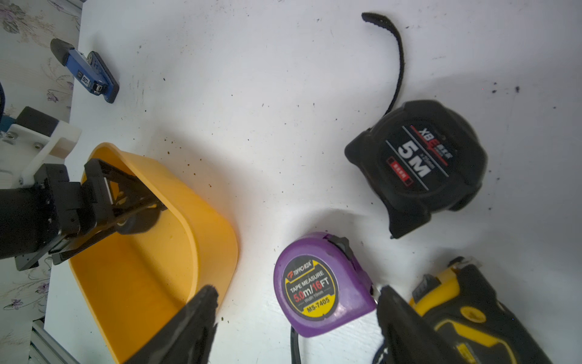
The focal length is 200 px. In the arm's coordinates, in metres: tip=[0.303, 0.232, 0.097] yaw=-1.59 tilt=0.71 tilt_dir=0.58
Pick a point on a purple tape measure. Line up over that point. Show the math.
Purple tape measure: at (324, 288)
Going straight down, the gripper lands at: (329, 263)
Offset right in the picture: about -0.004 m
Offset up in the picture: about -0.017 m
Picture right, in the arm's axes = (cos(yaw), sin(yaw)) = (cos(-1.59), sin(-1.59)) = (-0.019, -1.000)
Picture up, in the arm's axes = (-sin(yaw), cos(yaw)) = (1.000, -0.019)
Move = offset right * picture right + offset up * picture up = -0.004 * (-0.019, -1.000) + (-0.017) * (1.000, -0.019) = (-0.017, 0.004) m
New position = tip + move = (0.303, 0.232) + (-0.017, 0.004) = (0.286, 0.236) m
Distance to move = sqrt((-0.017)^2 + 0.004^2) = 0.017 m
Lined up already (within 0.02 m)? 0.017 < 0.02, so yes
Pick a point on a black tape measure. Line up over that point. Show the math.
Black tape measure: at (419, 157)
Going straight down, the gripper lands at: (329, 263)
Offset right in the picture: about 0.059 m
Offset up in the picture: about 0.067 m
Picture right, in the arm's axes = (cos(yaw), sin(yaw)) = (cos(-1.59), sin(-1.59)) = (-0.019, -1.000)
Picture up, in the arm's axes = (-sin(yaw), cos(yaw)) = (1.000, -0.019)
Move = offset right * picture right + offset up * picture up = 0.059 * (-0.019, -1.000) + 0.067 * (1.000, -0.019) = (0.066, -0.060) m
New position = tip + move = (0.303, 0.232) + (0.066, -0.060) = (0.369, 0.172) m
Distance to move = sqrt(0.066^2 + (-0.060)^2) = 0.089 m
Lined up already (within 0.02 m)? 0.089 >= 0.02, so no
